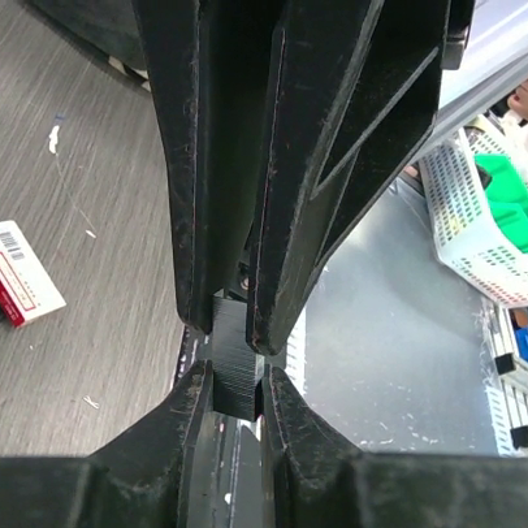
- What's the approach-axis offset to the red-and-white box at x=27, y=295 from the fingertips (metres)? Answer in a sentence.
- The approach depth from the fingertips to the red-and-white box is about 0.134 meters.
- Sideways move to line up with the red-and-white box, please. Answer in metres. Answer in a sentence.
- Compared with the fingertips, the red-and-white box sits off to the side by 0.135 meters to the left.
